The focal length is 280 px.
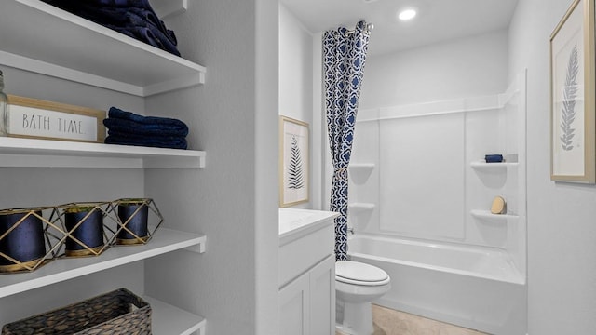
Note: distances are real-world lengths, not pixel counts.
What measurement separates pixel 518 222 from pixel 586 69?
1578 mm

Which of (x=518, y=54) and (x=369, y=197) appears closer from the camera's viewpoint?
(x=518, y=54)

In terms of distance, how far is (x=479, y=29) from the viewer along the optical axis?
2715 mm

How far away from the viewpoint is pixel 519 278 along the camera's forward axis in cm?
207

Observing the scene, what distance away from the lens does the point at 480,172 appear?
2.78 m

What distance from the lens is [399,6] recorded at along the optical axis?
92.9 inches

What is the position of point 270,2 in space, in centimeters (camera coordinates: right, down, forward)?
(-9, -57, 96)

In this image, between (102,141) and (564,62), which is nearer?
(102,141)

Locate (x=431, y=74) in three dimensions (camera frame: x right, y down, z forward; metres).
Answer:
(1.45, -1.00, 3.01)

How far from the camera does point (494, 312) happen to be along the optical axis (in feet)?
6.89

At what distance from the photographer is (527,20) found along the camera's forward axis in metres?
1.94

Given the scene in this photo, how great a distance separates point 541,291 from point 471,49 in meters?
2.31

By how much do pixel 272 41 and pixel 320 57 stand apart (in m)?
2.15

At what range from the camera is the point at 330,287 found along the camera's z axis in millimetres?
1774

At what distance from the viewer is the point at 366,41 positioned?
2652 millimetres

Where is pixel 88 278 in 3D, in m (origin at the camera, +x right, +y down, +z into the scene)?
(-0.73, 0.39, 0.97)

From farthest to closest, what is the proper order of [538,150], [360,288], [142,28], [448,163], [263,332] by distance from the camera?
[448,163] > [360,288] > [538,150] > [263,332] > [142,28]

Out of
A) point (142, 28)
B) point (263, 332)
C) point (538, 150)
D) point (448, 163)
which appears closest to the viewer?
point (142, 28)

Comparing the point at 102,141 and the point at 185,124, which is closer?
the point at 102,141

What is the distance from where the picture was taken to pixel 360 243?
324 cm

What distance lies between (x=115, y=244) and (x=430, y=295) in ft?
7.80

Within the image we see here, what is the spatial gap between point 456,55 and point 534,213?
185cm

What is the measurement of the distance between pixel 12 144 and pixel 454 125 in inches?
127
